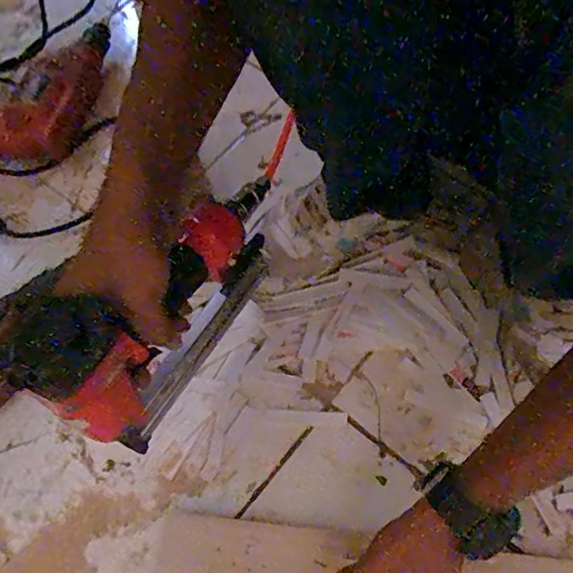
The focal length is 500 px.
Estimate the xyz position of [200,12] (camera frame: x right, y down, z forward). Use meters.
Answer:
(-0.055, -0.178, 0.363)

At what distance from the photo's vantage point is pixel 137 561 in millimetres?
448

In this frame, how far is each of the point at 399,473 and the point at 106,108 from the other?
58.0 centimetres

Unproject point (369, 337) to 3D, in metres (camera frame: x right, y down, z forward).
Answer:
(0.087, 0.055, 0.516)

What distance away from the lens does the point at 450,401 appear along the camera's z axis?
48.2cm

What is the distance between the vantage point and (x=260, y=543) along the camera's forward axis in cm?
43.6

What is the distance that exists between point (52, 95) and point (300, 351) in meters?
0.447

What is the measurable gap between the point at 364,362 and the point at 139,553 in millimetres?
283

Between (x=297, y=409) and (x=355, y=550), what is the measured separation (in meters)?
0.143

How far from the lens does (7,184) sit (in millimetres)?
656

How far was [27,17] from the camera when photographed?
0.782 meters

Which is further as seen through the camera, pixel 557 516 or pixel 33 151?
pixel 33 151

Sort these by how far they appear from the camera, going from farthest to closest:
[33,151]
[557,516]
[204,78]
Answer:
[33,151], [557,516], [204,78]

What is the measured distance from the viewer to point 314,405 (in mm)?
496

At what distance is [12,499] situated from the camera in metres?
0.482

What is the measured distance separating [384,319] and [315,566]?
248 mm

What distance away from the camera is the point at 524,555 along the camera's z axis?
1.353 feet

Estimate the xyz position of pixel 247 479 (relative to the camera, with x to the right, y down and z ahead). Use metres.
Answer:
(-0.037, 0.189, 0.470)

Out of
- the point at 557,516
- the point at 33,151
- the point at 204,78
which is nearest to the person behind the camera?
the point at 204,78

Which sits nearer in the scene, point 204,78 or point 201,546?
point 204,78

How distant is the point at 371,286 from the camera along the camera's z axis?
52.8cm

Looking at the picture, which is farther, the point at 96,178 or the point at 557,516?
the point at 96,178

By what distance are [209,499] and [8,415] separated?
230 millimetres
